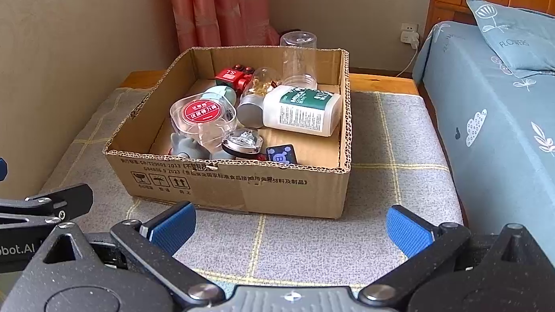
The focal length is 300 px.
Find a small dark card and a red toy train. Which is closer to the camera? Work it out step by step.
Small dark card: pixel (281, 154), depth ≈ 31.0 cm
Red toy train: pixel (233, 76), depth ≈ 43.0 cm
Compare the depths: 31.0 < 43.0
Closer to the camera: small dark card
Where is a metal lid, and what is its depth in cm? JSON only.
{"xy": [242, 140], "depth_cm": 30.3}
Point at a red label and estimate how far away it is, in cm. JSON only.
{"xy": [203, 116], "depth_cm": 32.8}
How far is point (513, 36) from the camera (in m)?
0.83
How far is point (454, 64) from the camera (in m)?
0.90
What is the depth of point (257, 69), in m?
0.46
